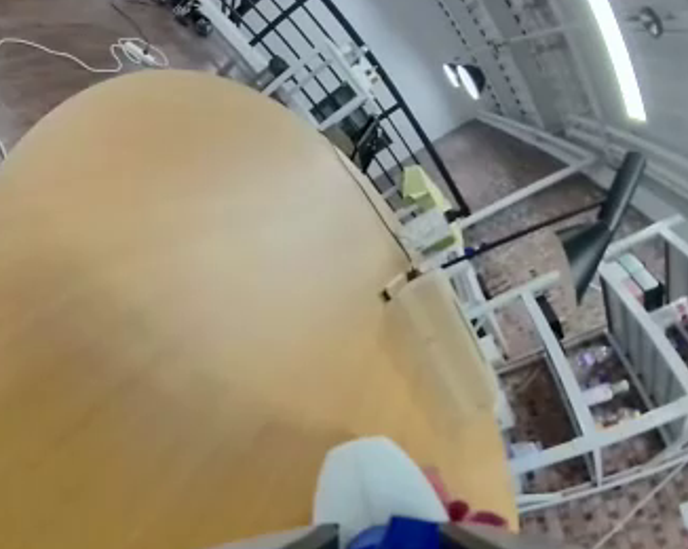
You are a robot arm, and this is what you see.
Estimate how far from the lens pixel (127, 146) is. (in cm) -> About 21.4 cm
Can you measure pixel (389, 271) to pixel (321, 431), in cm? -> About 37.3 cm
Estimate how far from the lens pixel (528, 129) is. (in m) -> About 4.116 m
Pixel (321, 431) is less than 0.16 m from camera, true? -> No
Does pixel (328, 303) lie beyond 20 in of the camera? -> No
